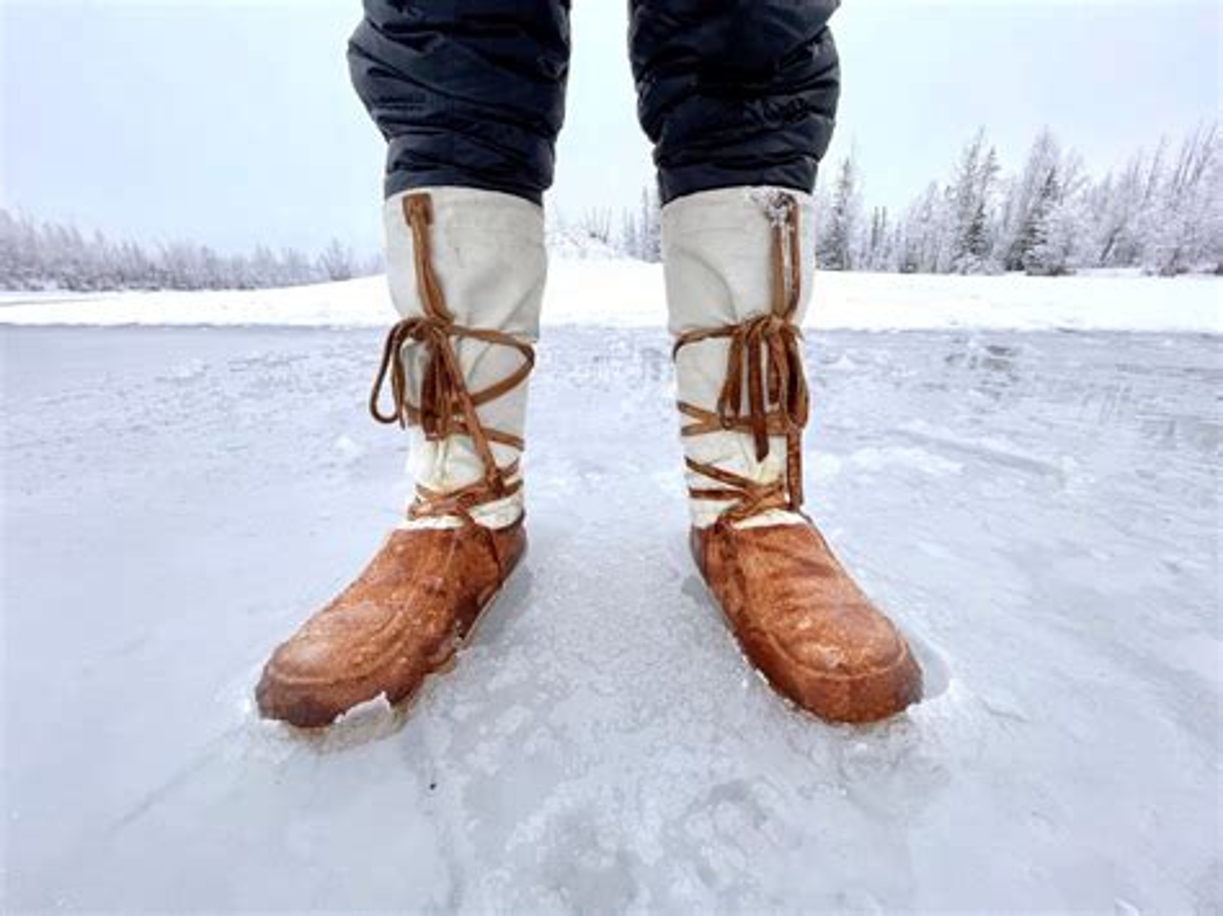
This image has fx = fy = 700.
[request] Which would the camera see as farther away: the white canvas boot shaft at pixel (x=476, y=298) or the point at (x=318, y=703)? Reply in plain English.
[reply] Between the white canvas boot shaft at pixel (x=476, y=298) and the point at (x=318, y=703), the greater distance from the camera belongs to the white canvas boot shaft at pixel (x=476, y=298).
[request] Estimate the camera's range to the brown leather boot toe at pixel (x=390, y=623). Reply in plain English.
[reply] In this image, the depth of the brown leather boot toe at pixel (x=390, y=623) is roughly 0.454 m.
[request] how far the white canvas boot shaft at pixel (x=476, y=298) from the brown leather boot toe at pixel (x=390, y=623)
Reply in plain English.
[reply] From the white canvas boot shaft at pixel (x=476, y=298) to the brown leather boot toe at pixel (x=390, y=623) it is 0.251 m.
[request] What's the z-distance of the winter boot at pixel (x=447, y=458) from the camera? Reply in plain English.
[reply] In this image, the depth of the winter boot at pixel (x=447, y=458) is roughly 0.557 m.
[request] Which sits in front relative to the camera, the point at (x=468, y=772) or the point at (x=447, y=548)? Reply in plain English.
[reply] Comparing how far the point at (x=468, y=772) and the point at (x=447, y=548) are from the camera, the nearer is the point at (x=468, y=772).
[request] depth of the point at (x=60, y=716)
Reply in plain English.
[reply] The distance from the camera to the point at (x=60, y=716) is 0.439 m.
